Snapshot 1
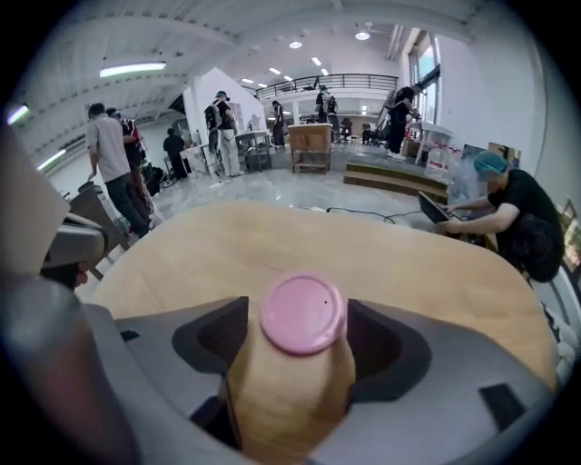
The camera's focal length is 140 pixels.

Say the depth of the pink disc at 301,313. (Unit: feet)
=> 0.4
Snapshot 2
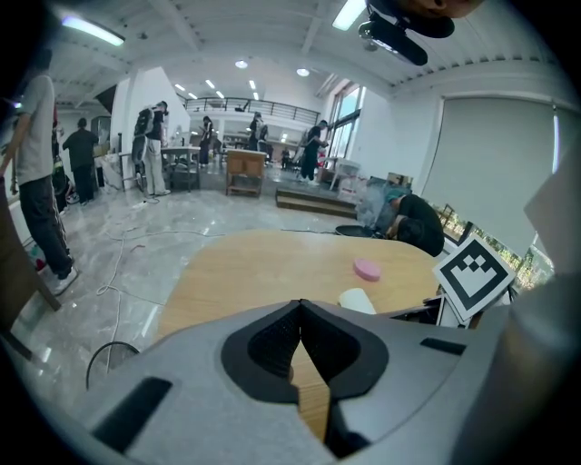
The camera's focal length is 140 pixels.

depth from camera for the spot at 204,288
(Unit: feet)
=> 0.7
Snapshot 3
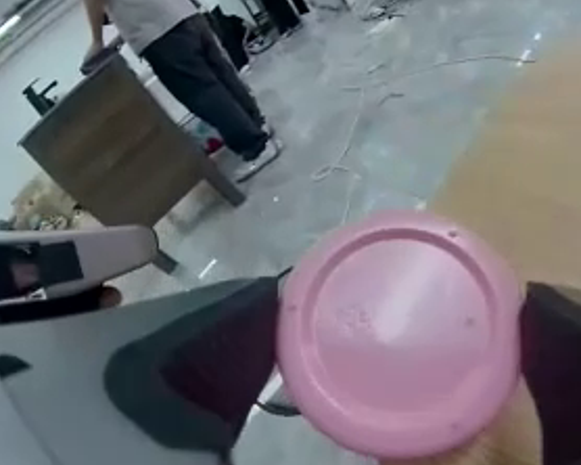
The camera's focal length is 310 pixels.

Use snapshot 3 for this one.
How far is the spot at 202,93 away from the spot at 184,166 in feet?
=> 1.0
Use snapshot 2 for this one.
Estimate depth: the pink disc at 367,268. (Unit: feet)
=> 1.1
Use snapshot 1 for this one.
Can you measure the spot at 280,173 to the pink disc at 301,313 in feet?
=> 7.8
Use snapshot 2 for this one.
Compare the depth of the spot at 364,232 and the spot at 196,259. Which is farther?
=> spot at 364,232
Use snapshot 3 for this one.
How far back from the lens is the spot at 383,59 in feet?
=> 4.9
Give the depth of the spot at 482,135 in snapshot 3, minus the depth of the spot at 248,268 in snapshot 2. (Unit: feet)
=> -0.2
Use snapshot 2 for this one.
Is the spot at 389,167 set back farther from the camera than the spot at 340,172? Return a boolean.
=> false
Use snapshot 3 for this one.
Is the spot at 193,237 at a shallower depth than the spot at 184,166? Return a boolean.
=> false
